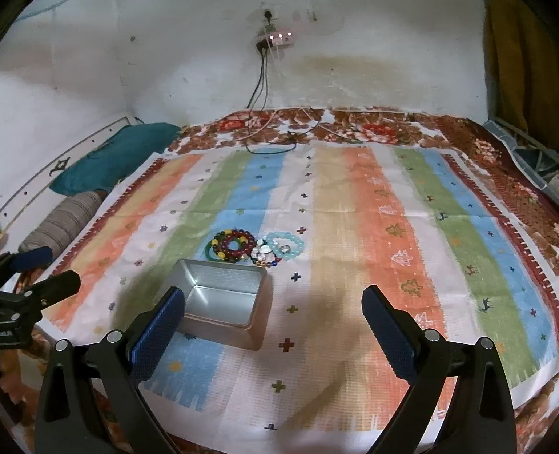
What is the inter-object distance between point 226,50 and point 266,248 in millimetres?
1018

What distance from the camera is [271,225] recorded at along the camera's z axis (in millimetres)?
456

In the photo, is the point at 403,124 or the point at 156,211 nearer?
the point at 156,211

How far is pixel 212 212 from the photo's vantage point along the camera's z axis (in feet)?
1.72

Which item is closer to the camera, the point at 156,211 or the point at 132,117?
the point at 156,211

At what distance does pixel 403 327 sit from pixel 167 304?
0.10 m

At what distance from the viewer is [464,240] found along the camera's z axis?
355 millimetres

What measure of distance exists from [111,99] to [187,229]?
1201 mm

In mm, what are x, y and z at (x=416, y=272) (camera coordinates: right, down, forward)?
(233, 76, 324)

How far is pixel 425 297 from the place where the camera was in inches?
11.13

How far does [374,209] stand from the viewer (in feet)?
1.51

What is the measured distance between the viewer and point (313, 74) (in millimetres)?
858

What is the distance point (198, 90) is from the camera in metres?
0.97

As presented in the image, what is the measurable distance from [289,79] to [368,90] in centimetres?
37.4

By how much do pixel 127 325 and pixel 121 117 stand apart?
4.277 feet

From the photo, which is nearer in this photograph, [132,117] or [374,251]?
[374,251]

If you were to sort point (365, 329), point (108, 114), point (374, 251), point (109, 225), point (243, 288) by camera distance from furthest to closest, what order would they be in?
point (108, 114) → point (109, 225) → point (374, 251) → point (243, 288) → point (365, 329)

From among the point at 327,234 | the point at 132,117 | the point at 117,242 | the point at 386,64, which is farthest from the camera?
the point at 132,117

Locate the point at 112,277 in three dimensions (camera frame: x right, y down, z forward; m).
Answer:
(-0.356, 0.108, 0.370)

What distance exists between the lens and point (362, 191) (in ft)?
1.71

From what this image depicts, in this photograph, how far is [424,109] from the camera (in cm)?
83.4

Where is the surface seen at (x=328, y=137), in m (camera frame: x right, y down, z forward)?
(0.194, -0.354, 0.819)

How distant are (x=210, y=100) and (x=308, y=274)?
107.3 centimetres
